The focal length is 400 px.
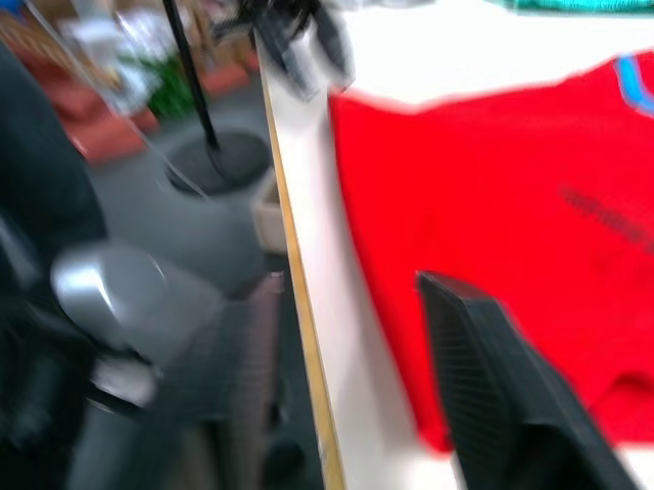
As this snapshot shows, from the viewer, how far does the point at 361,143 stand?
0.804ft

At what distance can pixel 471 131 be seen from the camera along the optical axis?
0.819 feet

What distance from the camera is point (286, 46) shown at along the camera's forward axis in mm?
278

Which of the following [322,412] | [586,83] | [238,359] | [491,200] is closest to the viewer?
[238,359]

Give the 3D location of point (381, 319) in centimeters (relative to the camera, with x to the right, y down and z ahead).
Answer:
(2.2, 3.2, 17.1)

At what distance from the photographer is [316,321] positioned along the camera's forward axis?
17.6 cm

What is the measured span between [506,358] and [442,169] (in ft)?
0.581

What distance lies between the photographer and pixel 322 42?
0.974 ft

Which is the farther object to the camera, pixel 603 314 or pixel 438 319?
pixel 603 314

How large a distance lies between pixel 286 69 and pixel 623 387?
0.267 m

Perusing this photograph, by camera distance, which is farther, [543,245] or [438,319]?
[543,245]

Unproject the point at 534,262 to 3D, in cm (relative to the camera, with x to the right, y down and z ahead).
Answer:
(9.1, 0.9, 17.7)

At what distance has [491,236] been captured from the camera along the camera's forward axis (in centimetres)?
18.9

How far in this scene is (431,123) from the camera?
0.261m

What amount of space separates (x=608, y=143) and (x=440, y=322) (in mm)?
224

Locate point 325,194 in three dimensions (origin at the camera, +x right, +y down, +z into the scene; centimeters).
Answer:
(-0.2, -2.9, 24.0)

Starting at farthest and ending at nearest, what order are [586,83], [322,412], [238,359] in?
[586,83] → [322,412] → [238,359]

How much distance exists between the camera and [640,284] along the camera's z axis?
6.66 inches

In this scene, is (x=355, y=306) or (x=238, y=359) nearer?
(x=238, y=359)

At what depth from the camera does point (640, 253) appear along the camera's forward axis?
179 mm

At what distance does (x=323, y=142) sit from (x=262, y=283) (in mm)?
199

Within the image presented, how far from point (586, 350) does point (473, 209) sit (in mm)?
82

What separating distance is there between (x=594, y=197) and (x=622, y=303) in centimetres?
6.7
